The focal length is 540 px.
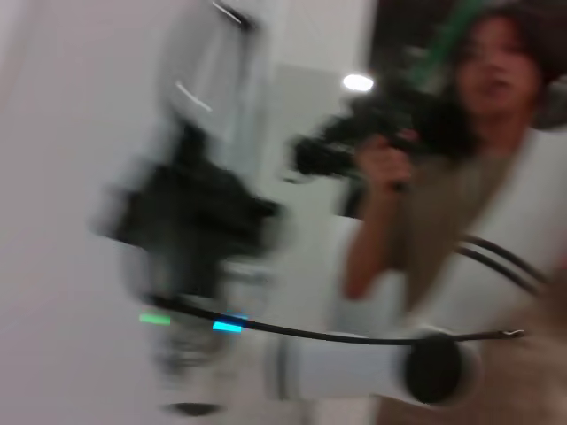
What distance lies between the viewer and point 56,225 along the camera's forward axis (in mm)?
801

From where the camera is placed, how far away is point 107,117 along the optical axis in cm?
86.0

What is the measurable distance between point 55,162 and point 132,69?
197 millimetres

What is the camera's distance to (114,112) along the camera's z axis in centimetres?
86.3

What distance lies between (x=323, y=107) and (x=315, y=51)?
22.0 centimetres

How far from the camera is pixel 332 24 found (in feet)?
6.48

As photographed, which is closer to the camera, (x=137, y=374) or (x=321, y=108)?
(x=137, y=374)

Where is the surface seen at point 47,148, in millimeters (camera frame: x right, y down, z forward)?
(-353, -102, 835)

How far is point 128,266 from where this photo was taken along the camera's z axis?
2.606 ft

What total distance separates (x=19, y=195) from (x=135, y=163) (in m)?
0.17

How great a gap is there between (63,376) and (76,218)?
0.740 ft

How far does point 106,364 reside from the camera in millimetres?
751

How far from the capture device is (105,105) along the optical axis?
2.839ft

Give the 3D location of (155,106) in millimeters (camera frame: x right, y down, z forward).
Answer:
(-196, -175, 872)

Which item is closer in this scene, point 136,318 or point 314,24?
point 136,318

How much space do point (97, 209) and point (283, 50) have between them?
1291 millimetres

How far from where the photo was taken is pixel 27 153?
2.721 feet

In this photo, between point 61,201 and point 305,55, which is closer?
point 61,201

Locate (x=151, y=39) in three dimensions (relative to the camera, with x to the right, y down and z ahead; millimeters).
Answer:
(-210, -294, 909)

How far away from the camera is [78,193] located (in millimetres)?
818

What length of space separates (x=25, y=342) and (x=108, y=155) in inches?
11.63
